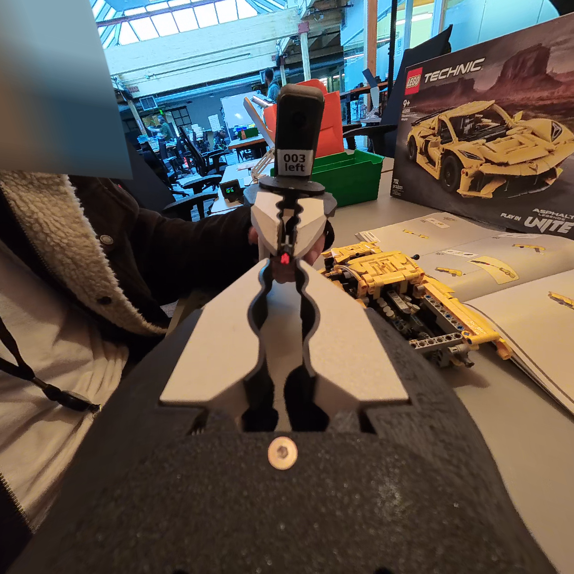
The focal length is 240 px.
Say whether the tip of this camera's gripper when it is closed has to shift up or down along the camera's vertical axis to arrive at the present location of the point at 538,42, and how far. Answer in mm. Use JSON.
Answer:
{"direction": "up", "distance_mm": 307}

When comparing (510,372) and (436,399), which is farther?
(510,372)

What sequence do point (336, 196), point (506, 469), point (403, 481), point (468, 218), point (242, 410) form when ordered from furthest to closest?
point (336, 196) → point (468, 218) → point (506, 469) → point (242, 410) → point (403, 481)

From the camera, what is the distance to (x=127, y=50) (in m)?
4.893

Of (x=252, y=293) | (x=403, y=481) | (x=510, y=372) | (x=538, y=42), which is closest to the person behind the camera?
(x=403, y=481)

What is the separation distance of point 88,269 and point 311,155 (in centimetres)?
27.4

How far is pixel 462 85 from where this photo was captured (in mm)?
415

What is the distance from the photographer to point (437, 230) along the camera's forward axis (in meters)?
0.449

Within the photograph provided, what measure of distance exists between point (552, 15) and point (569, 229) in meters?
4.952

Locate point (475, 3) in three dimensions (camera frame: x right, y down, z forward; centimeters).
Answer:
(287.1, -432.1, 367.3)

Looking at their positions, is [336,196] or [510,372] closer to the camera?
[510,372]

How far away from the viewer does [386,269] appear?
0.903 feet

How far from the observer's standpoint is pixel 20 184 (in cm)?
22.1

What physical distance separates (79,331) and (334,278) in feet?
1.099

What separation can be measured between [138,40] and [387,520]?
24.856 feet

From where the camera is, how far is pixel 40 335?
0.846 feet

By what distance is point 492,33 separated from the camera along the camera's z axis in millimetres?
3521

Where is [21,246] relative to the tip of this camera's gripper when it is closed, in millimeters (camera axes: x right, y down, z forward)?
(-256, -24, 80)

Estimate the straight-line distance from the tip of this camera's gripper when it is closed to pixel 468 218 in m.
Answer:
0.495

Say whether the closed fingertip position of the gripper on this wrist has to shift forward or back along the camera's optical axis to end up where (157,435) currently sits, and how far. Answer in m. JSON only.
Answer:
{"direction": "back", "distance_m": 0.096}

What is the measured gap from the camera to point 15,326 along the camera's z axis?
0.789ft

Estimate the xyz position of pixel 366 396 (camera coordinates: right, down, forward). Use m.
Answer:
(0.021, 0.029, 0.064)

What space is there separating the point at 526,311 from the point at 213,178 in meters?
1.571

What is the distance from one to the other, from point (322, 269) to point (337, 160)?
54.3 cm

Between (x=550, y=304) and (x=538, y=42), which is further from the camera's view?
(x=538, y=42)

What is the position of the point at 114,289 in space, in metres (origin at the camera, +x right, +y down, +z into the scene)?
(-0.205, 0.003, 0.285)

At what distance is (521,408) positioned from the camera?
19.7 cm
